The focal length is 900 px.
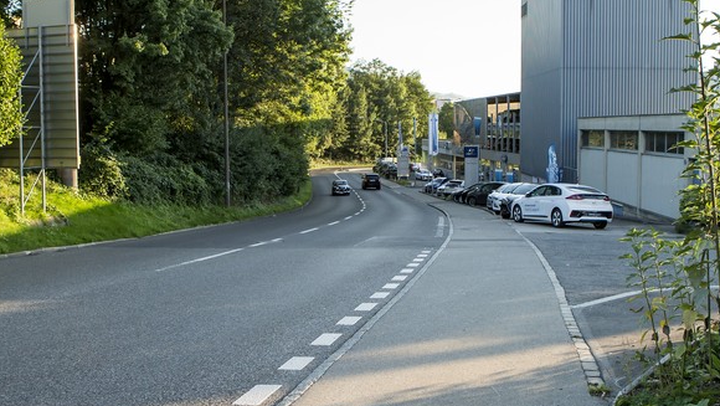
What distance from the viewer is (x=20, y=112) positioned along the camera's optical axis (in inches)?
796

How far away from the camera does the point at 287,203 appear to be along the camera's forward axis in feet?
171

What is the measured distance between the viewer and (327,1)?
40.0 meters

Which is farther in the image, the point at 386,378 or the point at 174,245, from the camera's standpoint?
the point at 174,245

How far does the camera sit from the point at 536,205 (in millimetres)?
33208

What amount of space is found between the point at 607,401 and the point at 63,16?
20647 mm

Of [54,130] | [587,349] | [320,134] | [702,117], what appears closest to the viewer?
[702,117]

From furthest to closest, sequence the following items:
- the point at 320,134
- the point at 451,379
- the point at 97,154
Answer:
the point at 320,134, the point at 97,154, the point at 451,379

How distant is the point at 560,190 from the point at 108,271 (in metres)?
20.4

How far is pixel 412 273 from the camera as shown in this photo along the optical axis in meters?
15.6

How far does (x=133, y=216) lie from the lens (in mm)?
27979

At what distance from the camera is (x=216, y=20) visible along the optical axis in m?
33.3

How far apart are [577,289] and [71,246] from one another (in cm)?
1313

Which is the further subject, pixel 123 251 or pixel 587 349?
pixel 123 251

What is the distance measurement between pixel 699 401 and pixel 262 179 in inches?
1595

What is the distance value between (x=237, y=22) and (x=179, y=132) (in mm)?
5416

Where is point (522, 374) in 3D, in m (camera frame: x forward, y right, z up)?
(7.52, 1.37, -1.45)

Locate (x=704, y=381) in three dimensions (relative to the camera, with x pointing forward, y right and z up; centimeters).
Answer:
(577, 225, -117)

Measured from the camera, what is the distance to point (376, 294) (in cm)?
1265

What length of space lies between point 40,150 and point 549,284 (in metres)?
15.3

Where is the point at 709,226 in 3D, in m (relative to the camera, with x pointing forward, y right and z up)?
(5.95, 2.33, -0.16)

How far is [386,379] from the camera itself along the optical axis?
7.28 metres
